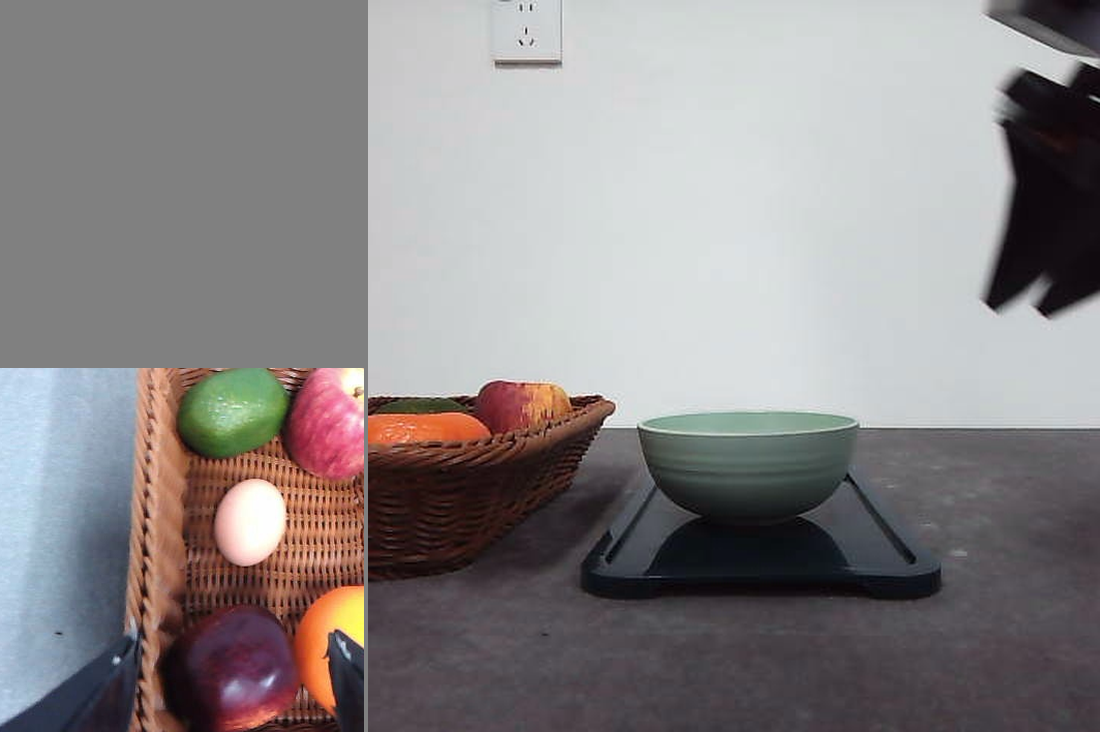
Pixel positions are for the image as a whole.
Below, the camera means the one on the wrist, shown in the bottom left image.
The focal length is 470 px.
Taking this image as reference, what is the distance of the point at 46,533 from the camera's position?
312 millimetres

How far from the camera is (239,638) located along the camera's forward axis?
229 mm

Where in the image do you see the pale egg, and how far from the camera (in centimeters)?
[248,521], 27.9 centimeters

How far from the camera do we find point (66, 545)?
12.22 inches

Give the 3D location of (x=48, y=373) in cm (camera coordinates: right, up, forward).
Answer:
(-9.7, 13.0, 35.7)

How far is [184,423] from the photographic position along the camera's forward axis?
11.83 inches

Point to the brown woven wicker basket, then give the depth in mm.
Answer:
(154, 545), 248 mm

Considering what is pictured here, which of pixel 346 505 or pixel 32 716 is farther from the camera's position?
pixel 346 505

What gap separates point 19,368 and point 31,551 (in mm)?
144

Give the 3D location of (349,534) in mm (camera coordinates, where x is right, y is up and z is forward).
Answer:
(121, 11, 327)

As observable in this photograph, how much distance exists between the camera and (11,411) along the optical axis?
0.342 metres

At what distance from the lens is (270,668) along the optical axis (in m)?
0.226

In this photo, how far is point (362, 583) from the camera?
0.316 metres

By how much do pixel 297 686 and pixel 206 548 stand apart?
0.110m

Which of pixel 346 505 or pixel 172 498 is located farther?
pixel 346 505

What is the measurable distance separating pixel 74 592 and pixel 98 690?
0.680 ft

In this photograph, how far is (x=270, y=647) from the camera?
0.229 metres

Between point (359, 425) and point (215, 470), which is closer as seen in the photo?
point (359, 425)

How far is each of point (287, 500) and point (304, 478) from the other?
0.080 ft
